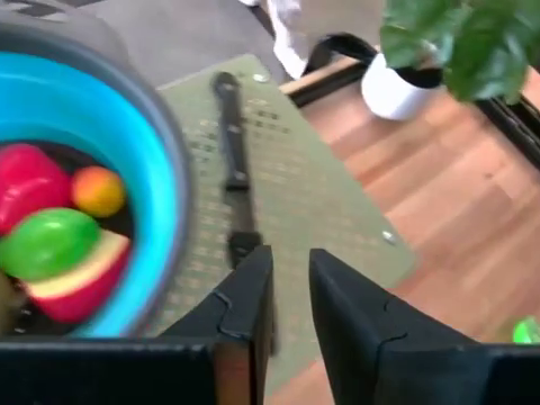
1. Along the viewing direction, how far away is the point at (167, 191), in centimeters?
About 18.7 centimeters
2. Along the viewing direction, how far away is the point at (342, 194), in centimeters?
About 28.9 centimeters
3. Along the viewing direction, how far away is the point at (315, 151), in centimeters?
About 30.0 centimeters
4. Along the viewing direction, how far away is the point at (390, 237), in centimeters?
About 28.4 centimeters
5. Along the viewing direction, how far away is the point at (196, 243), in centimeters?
About 23.8 centimeters
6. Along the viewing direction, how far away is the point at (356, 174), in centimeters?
About 48.9 centimeters
